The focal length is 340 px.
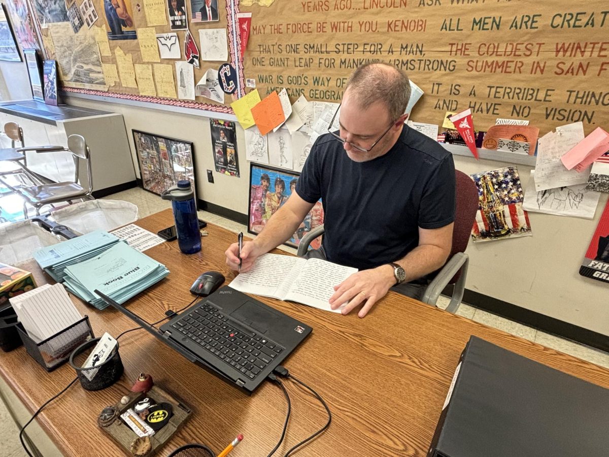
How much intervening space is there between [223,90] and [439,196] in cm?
186

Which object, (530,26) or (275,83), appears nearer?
(530,26)

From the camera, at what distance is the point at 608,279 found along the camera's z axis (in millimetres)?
1560

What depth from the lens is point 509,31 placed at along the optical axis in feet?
4.59

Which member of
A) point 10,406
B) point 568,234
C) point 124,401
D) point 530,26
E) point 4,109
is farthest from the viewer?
point 4,109

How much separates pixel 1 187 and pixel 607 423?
15.1 feet

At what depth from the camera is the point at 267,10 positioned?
2014mm

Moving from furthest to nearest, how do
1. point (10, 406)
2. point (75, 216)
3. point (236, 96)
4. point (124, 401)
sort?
point (236, 96) > point (75, 216) > point (10, 406) > point (124, 401)

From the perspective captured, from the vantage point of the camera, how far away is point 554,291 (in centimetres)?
173

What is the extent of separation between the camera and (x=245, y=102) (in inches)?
92.4

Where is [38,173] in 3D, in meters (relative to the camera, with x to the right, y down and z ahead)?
(-2.85, -0.59, 3.69)

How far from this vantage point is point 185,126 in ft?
9.43

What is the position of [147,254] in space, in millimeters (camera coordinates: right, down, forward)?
(-517, 86, 1136)

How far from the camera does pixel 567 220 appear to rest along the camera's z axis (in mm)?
1575

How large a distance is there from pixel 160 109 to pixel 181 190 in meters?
2.29

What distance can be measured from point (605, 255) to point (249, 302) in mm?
1606

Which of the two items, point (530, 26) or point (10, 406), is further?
point (530, 26)

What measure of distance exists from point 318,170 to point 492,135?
87 centimetres

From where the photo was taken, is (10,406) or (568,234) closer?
(10,406)

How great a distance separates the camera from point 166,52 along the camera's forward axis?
2631 millimetres

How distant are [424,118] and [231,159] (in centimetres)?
151

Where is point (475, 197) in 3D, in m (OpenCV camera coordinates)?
(0.61, -0.11, 1.24)

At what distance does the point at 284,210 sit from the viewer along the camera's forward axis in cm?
136
